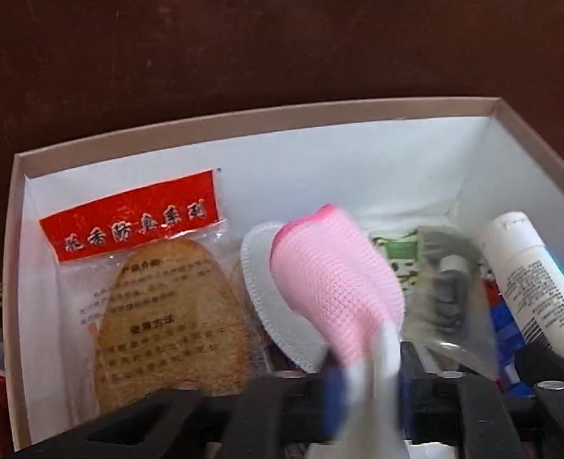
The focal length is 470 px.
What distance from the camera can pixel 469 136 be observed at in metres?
0.303

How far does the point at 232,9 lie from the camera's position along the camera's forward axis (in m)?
0.205

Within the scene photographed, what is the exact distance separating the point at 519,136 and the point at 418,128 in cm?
7.0

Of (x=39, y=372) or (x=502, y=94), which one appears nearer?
(x=39, y=372)

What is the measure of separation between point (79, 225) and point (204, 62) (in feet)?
0.358

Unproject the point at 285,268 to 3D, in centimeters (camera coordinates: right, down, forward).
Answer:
(0.1, 1.3, 15.8)

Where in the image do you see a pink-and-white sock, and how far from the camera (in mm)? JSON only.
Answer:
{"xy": [333, 280], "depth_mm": 155}

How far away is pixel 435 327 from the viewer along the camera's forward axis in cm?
24.2

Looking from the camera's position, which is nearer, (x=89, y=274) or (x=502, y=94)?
(x=89, y=274)

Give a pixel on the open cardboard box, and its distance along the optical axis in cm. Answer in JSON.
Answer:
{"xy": [321, 167], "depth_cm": 28.3}

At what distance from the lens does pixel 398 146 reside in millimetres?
292

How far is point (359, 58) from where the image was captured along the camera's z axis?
24.7 cm

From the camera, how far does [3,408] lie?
18.8 centimetres

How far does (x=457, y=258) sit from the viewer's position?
281mm

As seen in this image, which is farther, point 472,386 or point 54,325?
point 54,325

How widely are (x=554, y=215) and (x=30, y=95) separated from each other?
1.006 ft

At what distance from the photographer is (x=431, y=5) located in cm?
23.5

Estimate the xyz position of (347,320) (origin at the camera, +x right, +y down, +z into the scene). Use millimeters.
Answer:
(21, 29, 146)

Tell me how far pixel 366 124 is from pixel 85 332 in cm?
19.5
